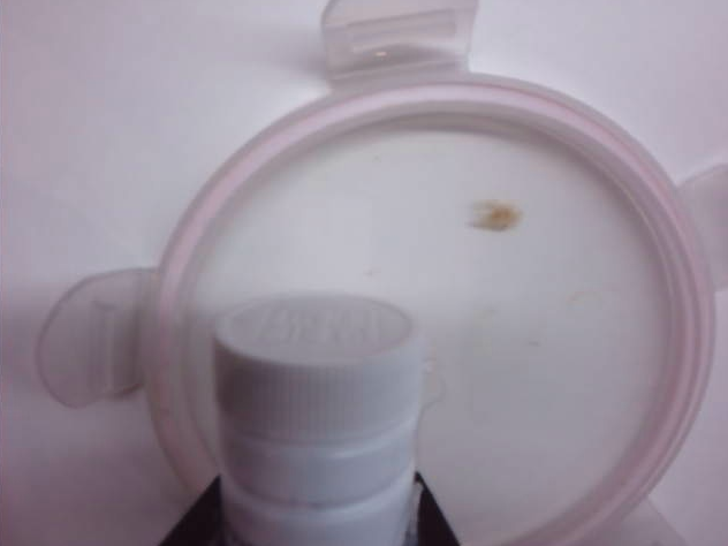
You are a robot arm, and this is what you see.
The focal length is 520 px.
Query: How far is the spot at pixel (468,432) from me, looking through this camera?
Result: 15.9 centimetres
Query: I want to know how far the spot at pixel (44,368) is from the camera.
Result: 14.6 centimetres
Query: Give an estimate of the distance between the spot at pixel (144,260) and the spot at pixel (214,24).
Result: 6.1 centimetres
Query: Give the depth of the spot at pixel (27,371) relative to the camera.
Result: 14.6 centimetres
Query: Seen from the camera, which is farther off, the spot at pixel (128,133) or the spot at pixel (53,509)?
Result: the spot at pixel (53,509)
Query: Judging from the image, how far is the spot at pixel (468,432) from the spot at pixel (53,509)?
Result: 12.7 centimetres
